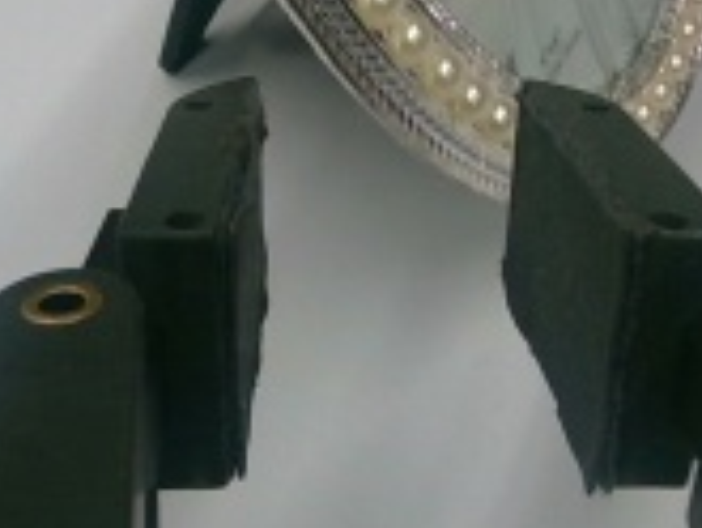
| the surface at (x=538, y=457) observed depth | 0.160 m |
| lens-to-surface at (x=329, y=338) distance | 0.178 m |
| the surface at (x=134, y=134) depth (from camera) | 0.214 m |
| the surface at (x=482, y=470) distance from viewpoint | 0.160 m |
| the surface at (x=538, y=457) → the surface at (x=48, y=325) length | 0.107 m |
